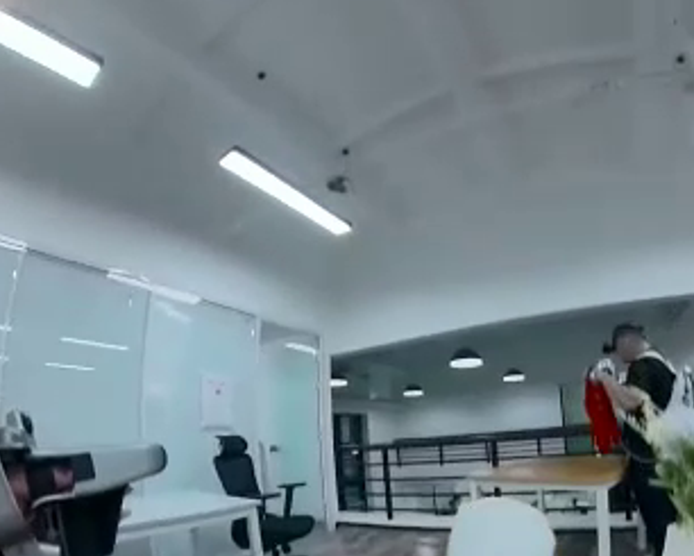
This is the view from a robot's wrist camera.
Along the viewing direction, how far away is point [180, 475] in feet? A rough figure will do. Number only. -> 9
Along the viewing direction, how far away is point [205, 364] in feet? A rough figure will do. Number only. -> 11
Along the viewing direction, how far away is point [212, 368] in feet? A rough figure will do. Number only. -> 11
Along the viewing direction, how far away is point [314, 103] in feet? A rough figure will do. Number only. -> 10
